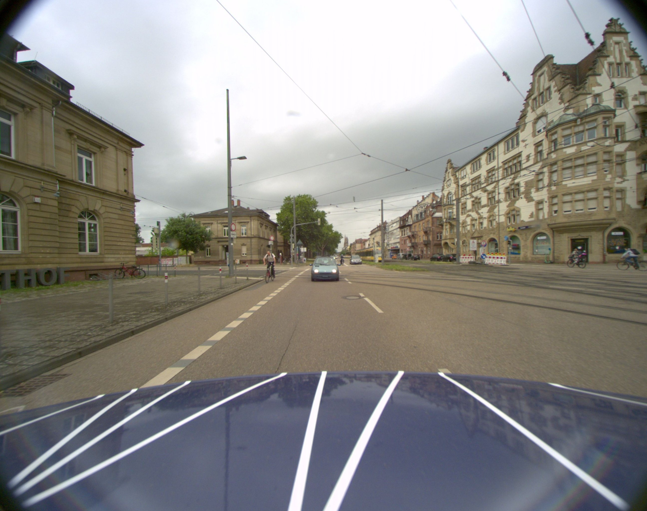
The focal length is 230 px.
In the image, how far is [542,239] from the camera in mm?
28690

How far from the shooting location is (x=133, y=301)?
8.27 m

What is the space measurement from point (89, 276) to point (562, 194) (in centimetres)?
4234

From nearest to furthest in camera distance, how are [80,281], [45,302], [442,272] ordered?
[45,302], [80,281], [442,272]

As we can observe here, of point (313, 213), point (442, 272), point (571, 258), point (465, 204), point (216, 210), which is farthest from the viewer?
point (313, 213)

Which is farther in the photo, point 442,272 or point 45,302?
point 442,272

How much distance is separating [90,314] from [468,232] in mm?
50560

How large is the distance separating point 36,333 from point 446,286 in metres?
13.4

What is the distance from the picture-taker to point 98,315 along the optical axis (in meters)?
6.41

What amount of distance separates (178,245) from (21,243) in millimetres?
27662

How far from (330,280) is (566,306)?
9671 millimetres

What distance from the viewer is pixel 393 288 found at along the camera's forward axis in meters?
10.6

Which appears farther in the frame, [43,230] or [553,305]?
[43,230]

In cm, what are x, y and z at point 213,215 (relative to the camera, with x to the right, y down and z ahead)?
(-2166, -832, 4408)

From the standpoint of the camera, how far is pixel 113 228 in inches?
616

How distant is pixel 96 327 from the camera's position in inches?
212

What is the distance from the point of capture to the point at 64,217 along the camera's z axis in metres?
12.8

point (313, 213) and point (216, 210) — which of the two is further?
point (313, 213)

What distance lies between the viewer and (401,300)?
26.2 ft

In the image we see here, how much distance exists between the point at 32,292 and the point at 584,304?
21.2 meters

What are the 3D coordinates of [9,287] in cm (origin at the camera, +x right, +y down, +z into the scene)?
(-1371, 127, 987)

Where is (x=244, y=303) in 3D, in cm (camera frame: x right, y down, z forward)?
(-292, 164, 829)

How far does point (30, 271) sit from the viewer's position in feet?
35.9
